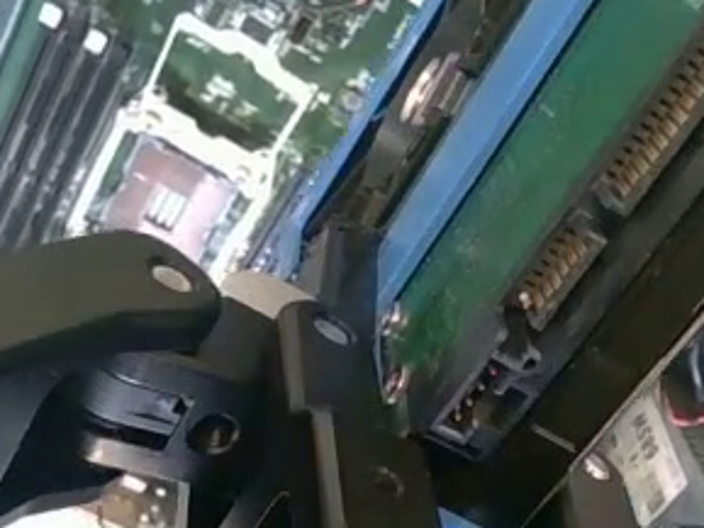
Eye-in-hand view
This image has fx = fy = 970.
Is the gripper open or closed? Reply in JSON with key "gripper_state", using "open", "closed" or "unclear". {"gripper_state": "unclear"}
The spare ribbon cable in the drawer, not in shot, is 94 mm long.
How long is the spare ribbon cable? The spare ribbon cable is 94 mm long.
Order the spot at (x=42, y=115) and the spot at (x=410, y=427) by distance to the camera: which is closest? the spot at (x=410, y=427)
Depth of the spot at (x=327, y=336) from the viewer? roughly 11.4 cm
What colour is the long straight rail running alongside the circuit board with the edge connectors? Blue
Depth of the disk at (x=629, y=132) from the viewer? roughly 10.4 cm
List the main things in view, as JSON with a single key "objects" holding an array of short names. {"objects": ["black gripper", "drive with green circuit board", "blue frame", "gold-pin connectors", "motherboard", "memory slots", "white label"]}
